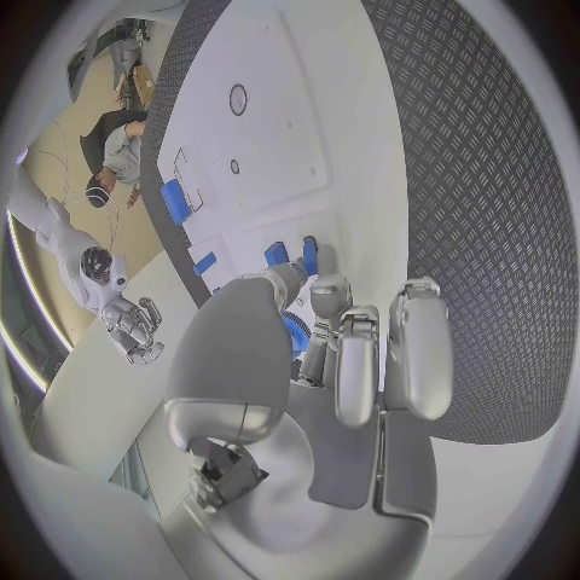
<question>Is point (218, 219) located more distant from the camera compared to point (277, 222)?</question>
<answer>yes</answer>
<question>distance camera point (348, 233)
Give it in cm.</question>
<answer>approx. 11.6 cm</answer>
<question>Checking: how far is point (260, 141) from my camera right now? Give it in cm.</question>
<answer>approx. 10.8 cm</answer>
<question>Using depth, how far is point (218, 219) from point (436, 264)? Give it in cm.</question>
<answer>approx. 24.5 cm</answer>
